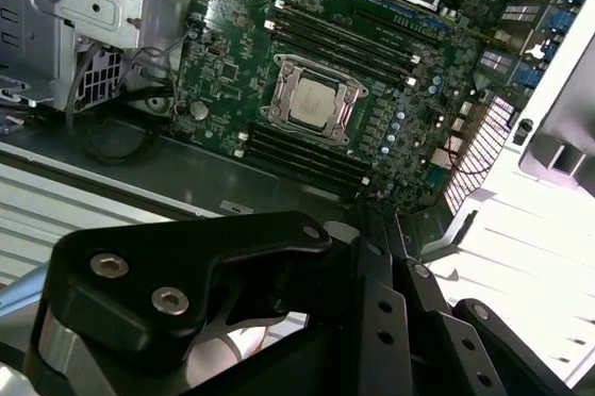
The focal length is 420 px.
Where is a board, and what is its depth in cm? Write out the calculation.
Position in the image: (353, 122)
Edges: (181, 63), (464, 106)
Size in pixels = sqrt((464 - 181)**2 + (106 - 63)**2) = 286 px
Real size ~ 29.8 cm
Distance = focal length * real size / size in pixels = 420 * 29.8 / 286 = 43.8 cm
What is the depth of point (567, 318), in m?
0.610
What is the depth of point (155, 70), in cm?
45.7
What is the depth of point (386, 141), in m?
0.466
